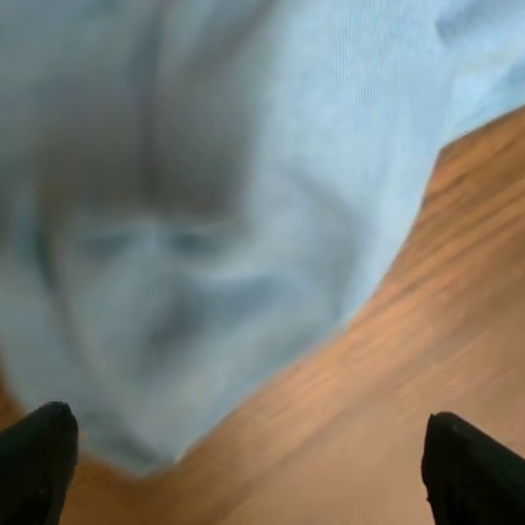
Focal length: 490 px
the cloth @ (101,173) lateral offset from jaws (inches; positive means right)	-2.2
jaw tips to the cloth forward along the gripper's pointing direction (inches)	4.1
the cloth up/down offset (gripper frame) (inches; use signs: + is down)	-0.8
